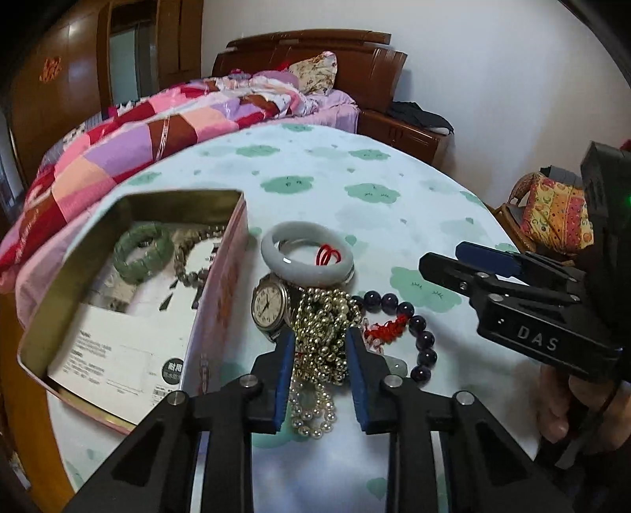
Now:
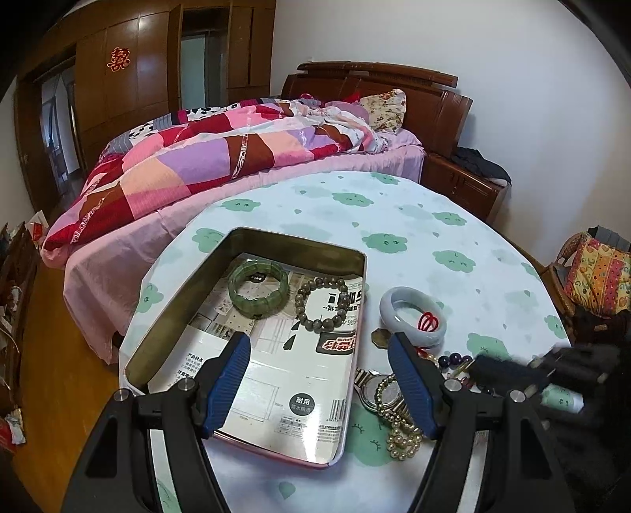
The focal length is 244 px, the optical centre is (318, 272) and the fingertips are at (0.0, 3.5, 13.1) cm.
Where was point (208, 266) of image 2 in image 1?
[96, 241]
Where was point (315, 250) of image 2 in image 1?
[205, 202]
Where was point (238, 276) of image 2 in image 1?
[125, 244]
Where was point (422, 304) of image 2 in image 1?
[323, 239]
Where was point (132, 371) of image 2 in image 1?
[30, 353]
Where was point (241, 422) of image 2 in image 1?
[118, 396]
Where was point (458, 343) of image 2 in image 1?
[377, 280]
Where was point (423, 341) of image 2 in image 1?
[314, 277]
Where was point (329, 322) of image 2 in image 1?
[205, 274]
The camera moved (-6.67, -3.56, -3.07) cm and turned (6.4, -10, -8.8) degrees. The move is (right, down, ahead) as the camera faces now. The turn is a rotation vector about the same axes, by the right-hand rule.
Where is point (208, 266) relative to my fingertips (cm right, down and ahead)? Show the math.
Same point in image 1: (96, 241)
Lens distortion: too large to triangulate
Depth ≈ 21.8 cm
Right of the camera ≈ -10.6 cm
Down from the camera ≈ -0.5 cm
From the fingertips = (right, down, depth) - fingertips = (-10.6, -0.5, 21.8) - (0.0, 3.5, 13.1) = (-10.6, -4.0, 8.7) cm
Between the fingers? no
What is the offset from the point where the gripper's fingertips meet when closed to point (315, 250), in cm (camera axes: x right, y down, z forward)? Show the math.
Same point in image 1: (205, 202)
Lens distortion: too large to triangulate
Depth ≈ 25.6 cm
Right of the camera = (x - centre x) × depth / focal length = (315 - 318) × 25.6 / 244 = -0.3 cm
Down from the camera = (y - centre y) × depth / focal length = (250 - 272) × 25.6 / 244 = -2.3 cm
From the fingertips = (right, down, depth) - fingertips = (-0.3, -2.3, 25.6) - (0.0, 3.5, 13.1) = (-0.3, -5.8, 12.5) cm
Between the fingers? no
